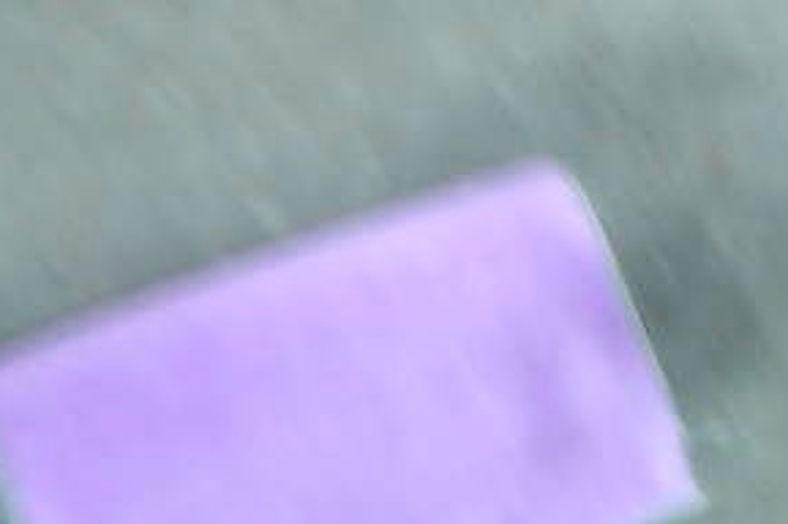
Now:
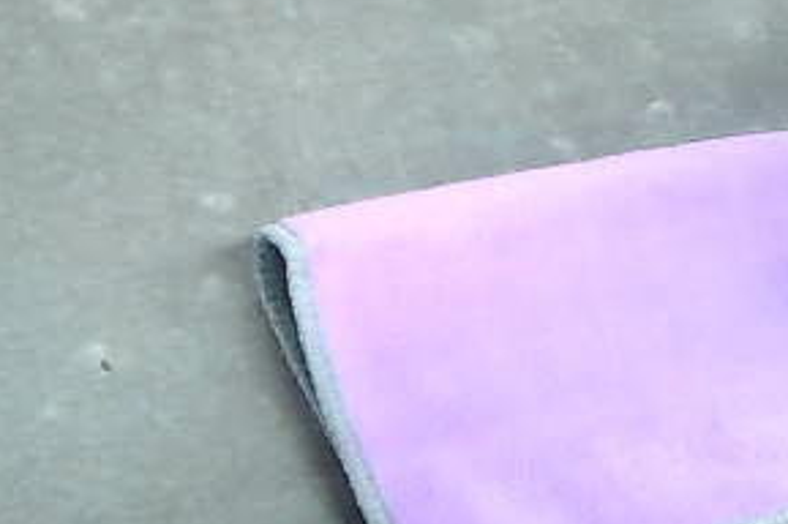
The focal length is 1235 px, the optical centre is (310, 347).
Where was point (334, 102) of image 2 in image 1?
[24, 192]
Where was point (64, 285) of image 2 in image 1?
out of view
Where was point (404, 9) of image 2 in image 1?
[98, 66]
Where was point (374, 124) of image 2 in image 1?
[71, 215]
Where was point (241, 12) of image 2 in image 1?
out of view
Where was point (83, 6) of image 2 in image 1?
out of view
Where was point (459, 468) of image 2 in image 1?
out of view
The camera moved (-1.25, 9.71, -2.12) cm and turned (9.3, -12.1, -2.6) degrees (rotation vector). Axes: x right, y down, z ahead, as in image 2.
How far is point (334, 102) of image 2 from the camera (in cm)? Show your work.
Same point in image 1: (24, 192)
Lens distortion: small
Without the rotation = (24, 192) rotated by (-9.3, 12.1, 2.6) degrees = (294, 389)
Parallax in y = 389 - 102 = 287 px
Pixels from centre = 389 - 347 = 42 px
Depth = (focal length · move down - pixels from centre · move ahead) / parallax = (1235 · 9.71 - 42 · (-2.12)) / 287 = (11991.85 - (-89.04)) / 287 = 12080.89 / 287 = 42.1 cm
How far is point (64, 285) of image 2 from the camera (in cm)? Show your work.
Same point in image 1: out of view, so can't triangulate
Estimated depth ≈ 35.8 cm
